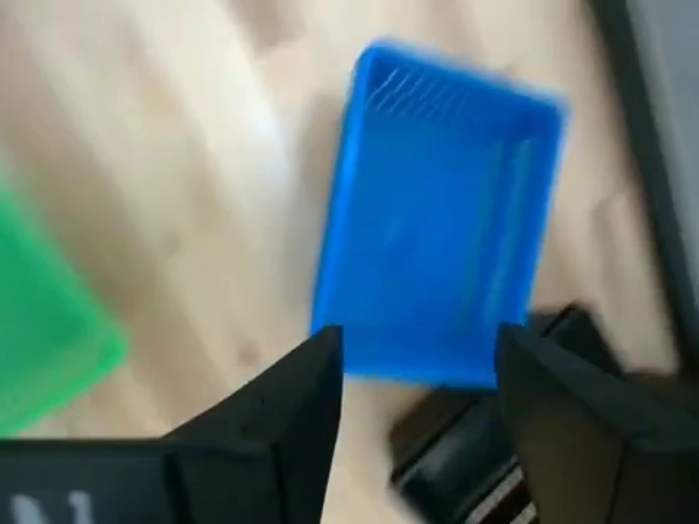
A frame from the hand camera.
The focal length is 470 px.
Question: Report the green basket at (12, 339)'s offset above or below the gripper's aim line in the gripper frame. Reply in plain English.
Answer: The up/down offset of the green basket at (12, 339) from the tool axis, in the end effector's frame, is 6.2 centimeters down.

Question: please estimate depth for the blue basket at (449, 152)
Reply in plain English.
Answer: From where the picture was taken, the blue basket at (449, 152) is about 28.6 centimeters away.

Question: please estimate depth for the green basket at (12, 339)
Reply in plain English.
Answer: From where the picture was taken, the green basket at (12, 339) is about 23.4 centimeters away.

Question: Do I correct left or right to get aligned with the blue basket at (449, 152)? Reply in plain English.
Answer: For alignment with the blue basket at (449, 152), the direction of travel is right.

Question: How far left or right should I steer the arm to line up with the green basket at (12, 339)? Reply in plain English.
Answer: The side-to-side move that centers the gripper on the green basket at (12, 339) is 19.2 centimeters left.

